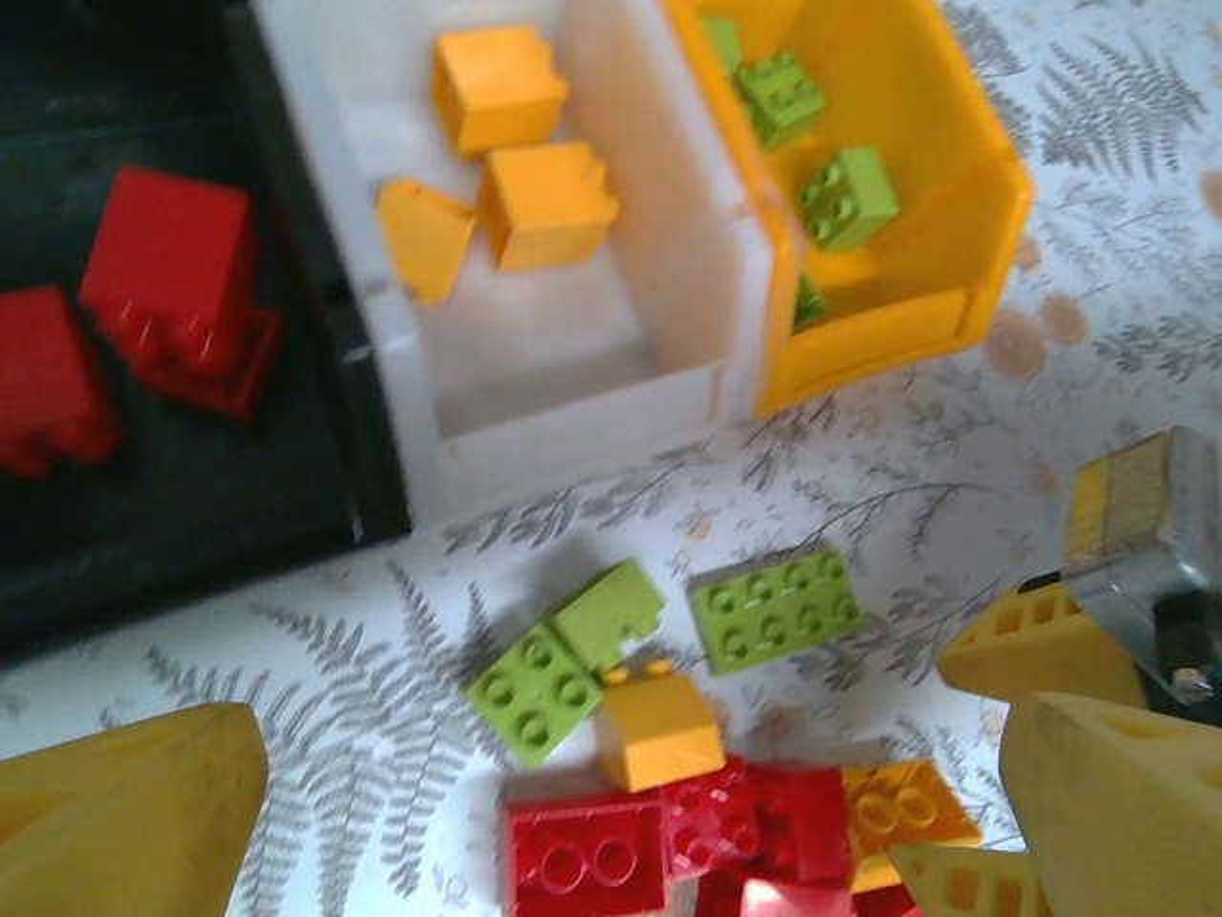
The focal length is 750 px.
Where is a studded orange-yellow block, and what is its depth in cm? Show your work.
Location: (655, 725)
Endpoints: (597, 736), (711, 712)
Size in pixels = sqrt((711 - 597)^2 + (736 - 712)^2) = 116 px
True size ≈ 3.8 cm
Distance = focal length * true size / size in pixels = 750 * 3.8 / 116 = 24.6 cm
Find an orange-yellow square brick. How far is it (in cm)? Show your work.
Location: (548, 209)
Endpoints: (541, 146), (554, 266)
Size in pixels = sqrt((554 - 541)^2 + (266 - 146)^2) = 121 px
True size ≈ 4.2 cm
Distance = focal length * true size / size in pixels = 750 * 4.2 / 121 = 26.0 cm
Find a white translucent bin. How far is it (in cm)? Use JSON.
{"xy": [541, 381], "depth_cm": 27.6}
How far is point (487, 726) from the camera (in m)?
0.241
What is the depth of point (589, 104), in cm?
27.7
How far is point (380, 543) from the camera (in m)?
0.217
